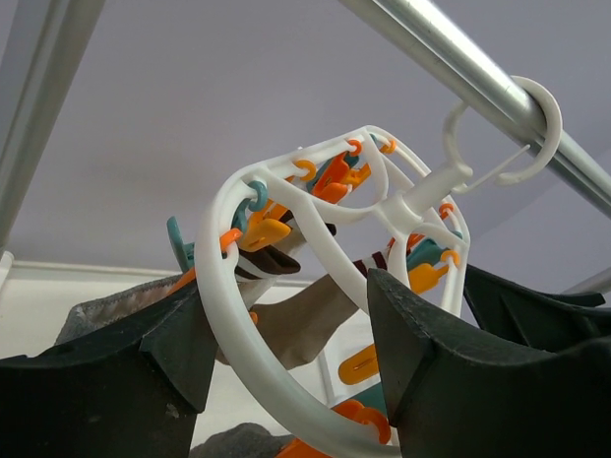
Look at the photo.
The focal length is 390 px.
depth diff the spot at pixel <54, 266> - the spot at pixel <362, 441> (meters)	0.406
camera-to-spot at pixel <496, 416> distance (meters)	0.051
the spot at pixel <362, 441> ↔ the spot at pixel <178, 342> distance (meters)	0.059
